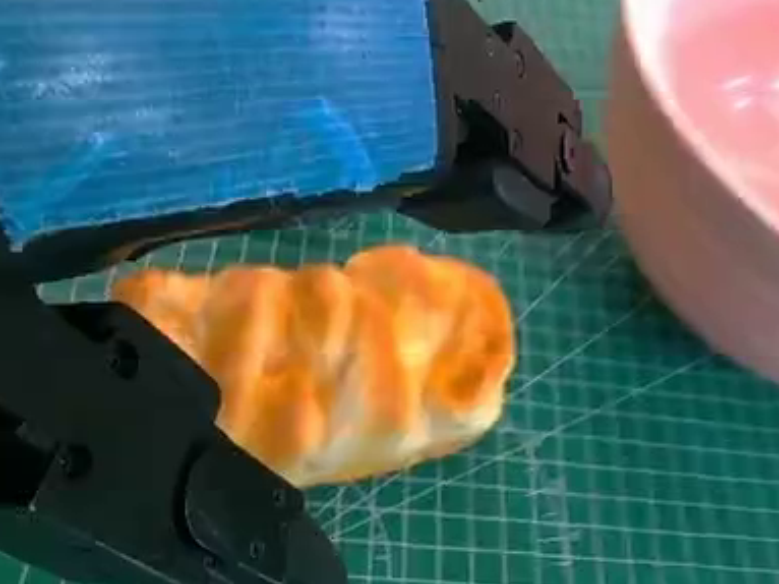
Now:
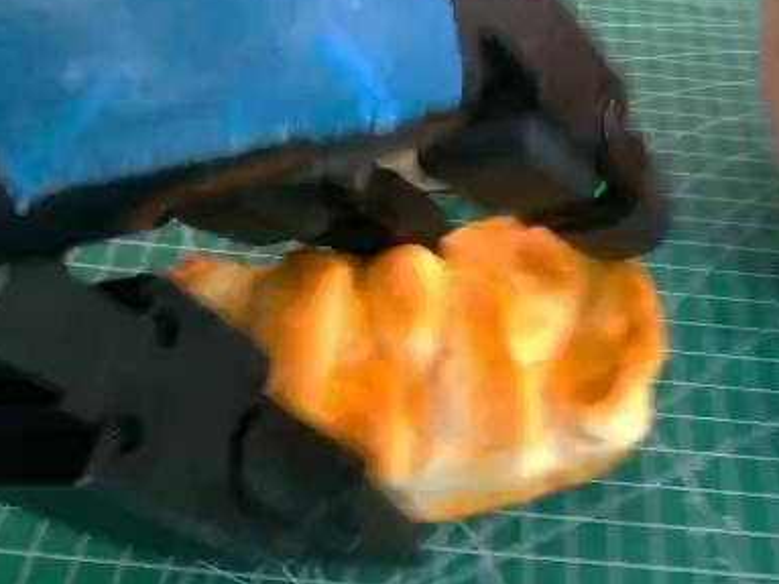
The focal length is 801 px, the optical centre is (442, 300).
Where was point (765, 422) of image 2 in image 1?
[589, 409]
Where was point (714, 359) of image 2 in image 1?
[554, 358]
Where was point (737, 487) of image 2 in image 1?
[565, 459]
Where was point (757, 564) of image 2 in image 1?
[576, 516]
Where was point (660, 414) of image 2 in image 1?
[511, 401]
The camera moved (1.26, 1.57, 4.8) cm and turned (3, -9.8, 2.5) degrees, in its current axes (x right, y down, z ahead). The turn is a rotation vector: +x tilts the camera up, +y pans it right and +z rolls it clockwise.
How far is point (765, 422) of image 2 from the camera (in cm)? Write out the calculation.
Match in image 1: (589, 409)
Lens distortion: small
Without the rotation = (589, 409) rotated by (-3, 9.8, -2.5) degrees = (745, 449)
Parallax in y = 449 − 422 = 27 px
Pixels from centre = 449 − 300 = 149 px
Depth = (focal length × move down − pixels from centre × move ahead) ÷ parallax = (801 × 1.57 − 149 × 4.8) ÷ 27 = (1257.57 − 715.2) ÷ 27 = 542.37 ÷ 27 = 20.1 cm
